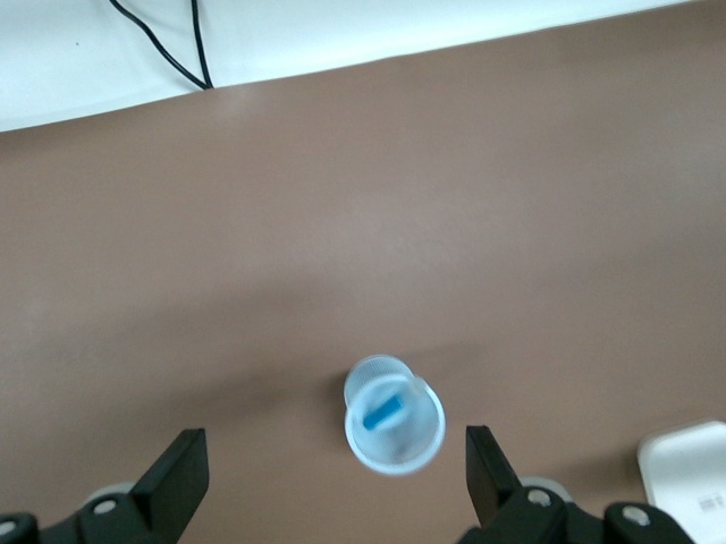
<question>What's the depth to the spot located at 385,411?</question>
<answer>44.1 cm</answer>
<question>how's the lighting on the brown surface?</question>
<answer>soft, with blurry shadows</answer>
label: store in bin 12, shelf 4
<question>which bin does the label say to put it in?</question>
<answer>the label says it goes in bin 12.</answer>
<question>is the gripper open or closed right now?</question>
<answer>it's open</answer>
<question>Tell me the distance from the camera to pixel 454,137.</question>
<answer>49.5 cm</answer>
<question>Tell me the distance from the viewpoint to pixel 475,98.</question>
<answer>49.7 cm</answer>
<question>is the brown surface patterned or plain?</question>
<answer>it's plain brown with no printed pattern, just some soft shadows and a bit of sheen.</answer>
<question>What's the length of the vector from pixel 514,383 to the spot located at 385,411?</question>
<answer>16.4 cm</answer>
